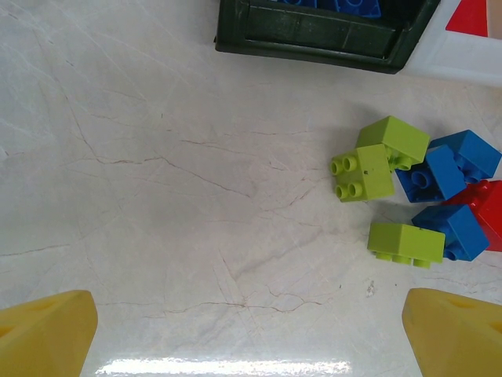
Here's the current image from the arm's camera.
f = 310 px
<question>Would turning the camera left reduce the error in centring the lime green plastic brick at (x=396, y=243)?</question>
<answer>no</answer>
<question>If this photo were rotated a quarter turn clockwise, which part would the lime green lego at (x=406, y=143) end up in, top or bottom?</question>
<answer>bottom</answer>
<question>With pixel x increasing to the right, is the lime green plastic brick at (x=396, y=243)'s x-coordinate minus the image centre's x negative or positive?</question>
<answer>positive</answer>
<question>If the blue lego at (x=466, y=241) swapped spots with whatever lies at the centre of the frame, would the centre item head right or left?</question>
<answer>right</answer>
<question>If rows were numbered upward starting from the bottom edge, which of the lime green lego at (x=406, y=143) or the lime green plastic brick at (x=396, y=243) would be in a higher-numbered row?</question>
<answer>the lime green lego</answer>
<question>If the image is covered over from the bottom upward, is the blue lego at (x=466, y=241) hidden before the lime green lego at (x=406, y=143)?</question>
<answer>yes</answer>
